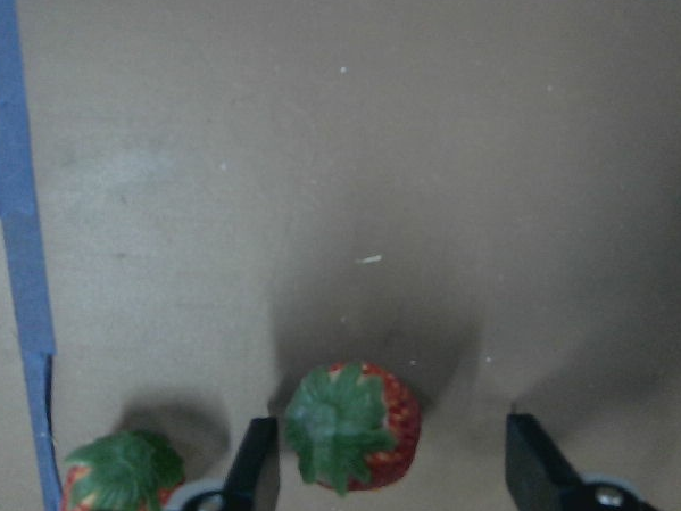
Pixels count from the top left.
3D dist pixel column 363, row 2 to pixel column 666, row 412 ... 13.6 centimetres.
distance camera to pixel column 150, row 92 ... 12.5 centimetres.
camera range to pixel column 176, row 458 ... 14.5 centimetres.
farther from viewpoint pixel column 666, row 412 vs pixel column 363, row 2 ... Pixel column 666, row 412.
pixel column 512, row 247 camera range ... 13.4 centimetres.
